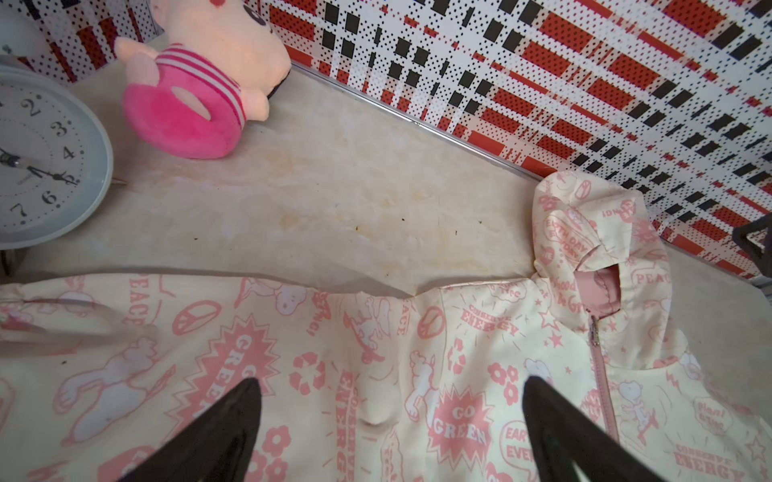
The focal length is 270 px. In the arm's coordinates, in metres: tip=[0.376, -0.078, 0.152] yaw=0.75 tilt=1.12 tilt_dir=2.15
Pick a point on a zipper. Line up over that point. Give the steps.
Zipper: at (609, 420)
Going straight down, the gripper lands at: (329, 419)
Offset right in the picture: about 0.283 m
Offset up in the picture: about 0.003 m
Picture right, in the arm's axes = (cos(yaw), sin(yaw)) = (cos(0.75), sin(0.75)) = (0.732, 0.682)
Picture up, in the arm's axes = (-sin(yaw), cos(yaw)) = (-0.682, 0.732)
Move = offset right * picture right + offset up * picture up = 0.283 * (0.732, 0.682) + 0.003 * (-0.682, 0.732) = (0.205, 0.195) m
Goal = tip + move = (0.376, -0.078) + (0.205, 0.195) = (0.581, 0.117) m
Length of the move = sqrt(0.205^2 + 0.195^2) = 0.283 m
Already lined up (within 0.02 m)? 0.283 >= 0.02, so no
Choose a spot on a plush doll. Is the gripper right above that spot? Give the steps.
Plush doll: at (202, 86)
Going straight down, the gripper lands at: (329, 419)
Offset right in the picture: about -0.149 m
Offset up in the picture: about 0.222 m
Picture right, in the arm's axes = (cos(yaw), sin(yaw)) = (cos(0.75), sin(0.75)) = (0.732, 0.682)
Picture up, in the arm's axes = (-sin(yaw), cos(yaw)) = (-0.682, 0.732)
Move = offset right * picture right + offset up * picture up = -0.149 * (0.732, 0.682) + 0.222 * (-0.682, 0.732) = (-0.260, 0.061) m
Goal = tip + move = (0.376, -0.078) + (-0.260, 0.061) = (0.116, -0.017) m
Length of the move = sqrt((-0.260)^2 + 0.061^2) = 0.267 m
Lined up (within 0.02 m)? 0.267 >= 0.02, so no
